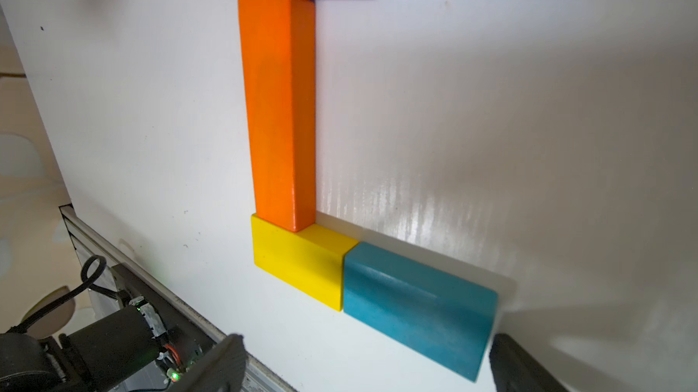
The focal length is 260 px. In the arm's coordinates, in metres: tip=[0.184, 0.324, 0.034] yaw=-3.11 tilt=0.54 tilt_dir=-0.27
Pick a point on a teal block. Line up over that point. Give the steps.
Teal block: at (418, 310)
Going straight down, the gripper lands at: (384, 322)
Offset right in the image ≈ 0.013 m
Offset up in the image ≈ 0.012 m
Image right, in the arm's axes = (cos(yaw), sin(yaw)) = (cos(-3.11), sin(-3.11)) = (-1.000, -0.032)
Image up, in the arm's axes = (-sin(yaw), cos(yaw)) = (0.032, -1.000)
Move = offset right × image right + offset up × image up = 0.013 × (-1.000, -0.032) + 0.012 × (0.032, -1.000) = (-0.013, -0.012) m
New position = tip + move = (0.184, 0.324) + (-0.013, -0.012) = (0.171, 0.312) m
Distance to move = √((-0.013)² + (-0.012)²) = 0.018 m
Lined up to begin with (within 0.02 m)? 0.018 < 0.02, so yes
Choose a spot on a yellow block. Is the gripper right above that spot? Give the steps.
Yellow block: at (298, 266)
Going straight down, the gripper lands at: (384, 322)
Offset right in the image ≈ -0.047 m
Offset up in the image ≈ 0.011 m
Image right, in the arm's axes = (cos(yaw), sin(yaw)) = (cos(-3.11), sin(-3.11)) = (-1.000, -0.032)
Image up, in the arm's axes = (-sin(yaw), cos(yaw)) = (0.032, -1.000)
Move = offset right × image right + offset up × image up = -0.047 × (-1.000, -0.032) + 0.011 × (0.032, -1.000) = (0.047, -0.009) m
New position = tip + move = (0.184, 0.324) + (0.047, -0.009) = (0.231, 0.315) m
Distance to move = √(0.047² + (-0.009)²) = 0.048 m
Lined up (within 0.02 m)? 0.048 ≥ 0.02, so no
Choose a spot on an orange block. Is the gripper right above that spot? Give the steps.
Orange block: at (278, 110)
Going straight down, the gripper lands at: (384, 322)
Offset right in the image ≈ -0.051 m
Offset up in the image ≈ 0.080 m
Image right, in the arm's axes = (cos(yaw), sin(yaw)) = (cos(-3.11), sin(-3.11)) = (-1.000, -0.032)
Image up, in the arm's axes = (-sin(yaw), cos(yaw)) = (0.032, -1.000)
Move = offset right × image right + offset up × image up = -0.051 × (-1.000, -0.032) + 0.080 × (0.032, -1.000) = (0.054, -0.078) m
New position = tip + move = (0.184, 0.324) + (0.054, -0.078) = (0.238, 0.246) m
Distance to move = √(0.054² + (-0.078)²) = 0.095 m
Lined up (within 0.02 m)? 0.095 ≥ 0.02, so no
